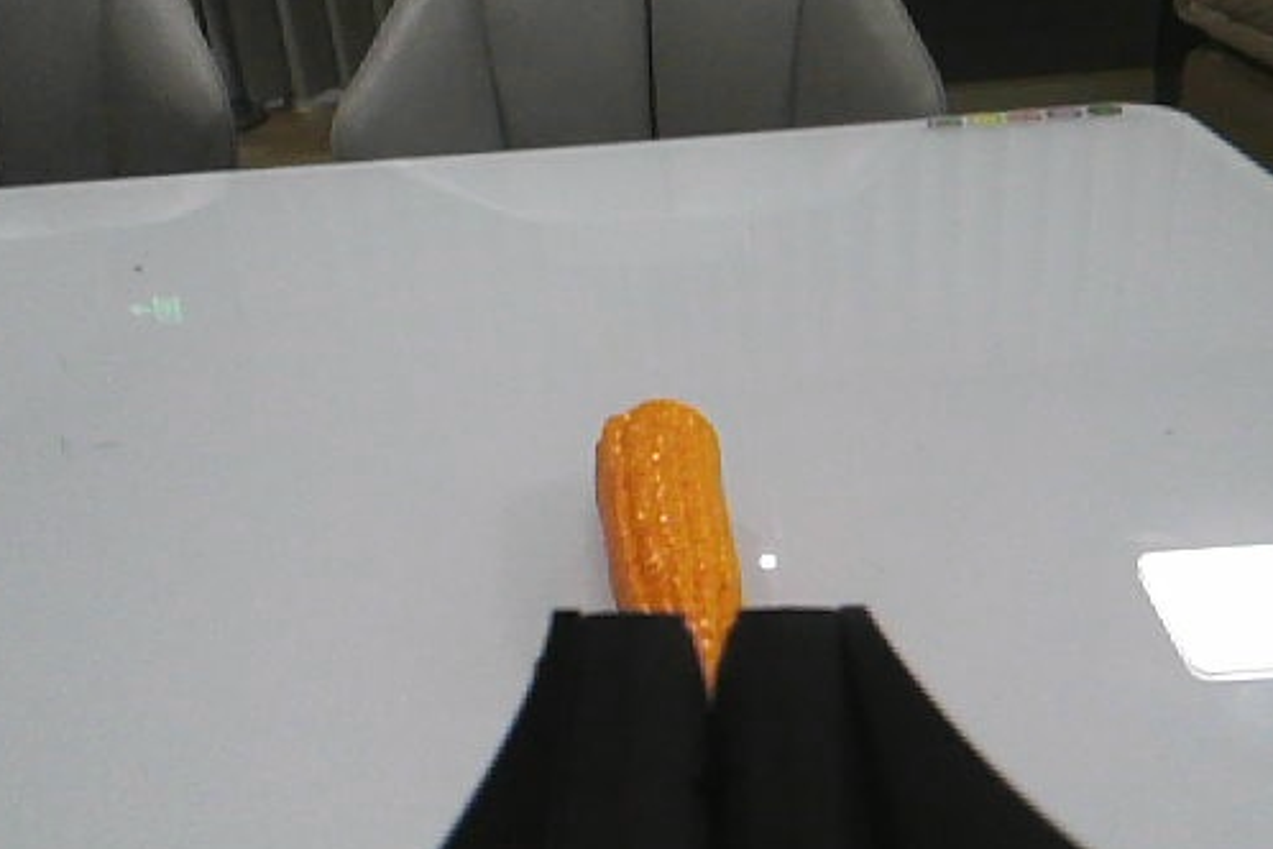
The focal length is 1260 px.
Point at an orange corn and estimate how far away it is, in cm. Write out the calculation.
Position in the image: (663, 510)
Edge pixels: (609, 554), (730, 534)
Size in the image = sqrt((730 - 609)^2 + (554 - 534)^2) = 123 px
Real size: about 3.9 cm
Depth = focal length * real size / size in the image = 1260 * 3.9 / 123 = 40.0 cm
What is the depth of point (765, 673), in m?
0.108
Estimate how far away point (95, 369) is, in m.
0.618
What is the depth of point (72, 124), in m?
1.139
